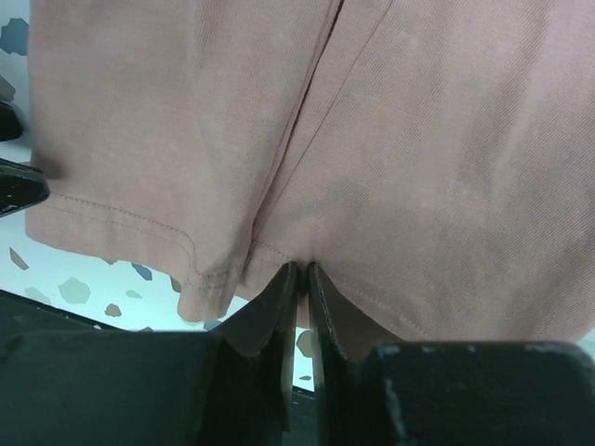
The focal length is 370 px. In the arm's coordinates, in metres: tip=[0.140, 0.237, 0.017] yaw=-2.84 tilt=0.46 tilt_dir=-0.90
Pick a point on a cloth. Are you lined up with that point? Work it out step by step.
Cloth: pixel (402, 144)
Spot straight below the gripper: (301, 272)
Gap right in the image ≈ 0.034 m
Gap up in the image ≈ 0.053 m
Image right, in the arm's axes = (cos(yaw), sin(yaw)) = (cos(-2.84), sin(-2.84)) = (-0.955, -0.297)
Image up, in the arm's axes = (-sin(yaw), cos(yaw)) = (0.297, -0.955)
Move = gap right × image right + gap up × image up = 0.034 × (-0.955, -0.297) + 0.053 × (0.297, -0.955) = (-0.017, -0.061) m
Goal = tip + move = (0.140, 0.237) + (-0.017, -0.061) = (0.123, 0.176) m
Distance to move = √((-0.017)² + (-0.061)²) = 0.063 m
Lined up (within 0.02 m)? 0.063 ≥ 0.02, so no
